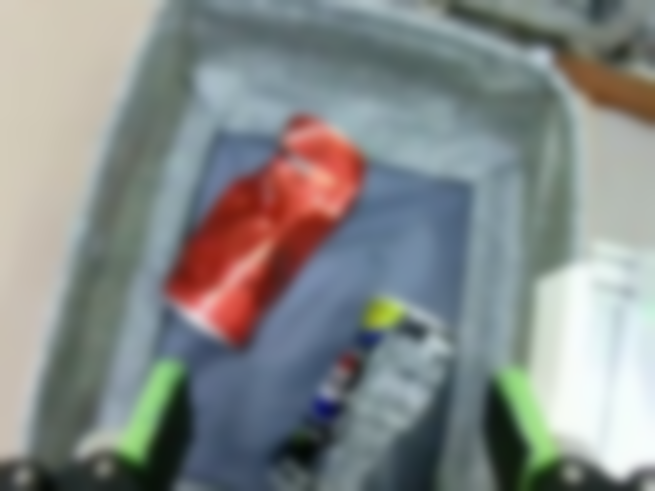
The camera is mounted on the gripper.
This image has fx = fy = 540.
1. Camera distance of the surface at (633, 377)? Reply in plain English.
The surface at (633, 377) lies at roughly 432 millimeters from the camera.
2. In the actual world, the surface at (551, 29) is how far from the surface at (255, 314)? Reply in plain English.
Taking depth into account, the surface at (551, 29) and the surface at (255, 314) are 1421 millimeters apart.
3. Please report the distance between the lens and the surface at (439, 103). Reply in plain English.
The distance between the camera and the surface at (439, 103) comes out to 309 millimeters.
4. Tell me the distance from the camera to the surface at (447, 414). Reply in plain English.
The depth of the surface at (447, 414) is 289 millimeters.
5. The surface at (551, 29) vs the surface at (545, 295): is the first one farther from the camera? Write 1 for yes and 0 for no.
1
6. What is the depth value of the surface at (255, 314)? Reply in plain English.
The distance from the camera to the surface at (255, 314) is 264 millimeters.
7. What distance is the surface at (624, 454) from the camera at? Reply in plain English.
The surface at (624, 454) has a depth from the camera of 413 millimeters.
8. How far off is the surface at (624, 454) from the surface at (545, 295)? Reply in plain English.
The real-world distance between the surface at (545, 295) and the surface at (624, 454) is approximately 279 millimeters.
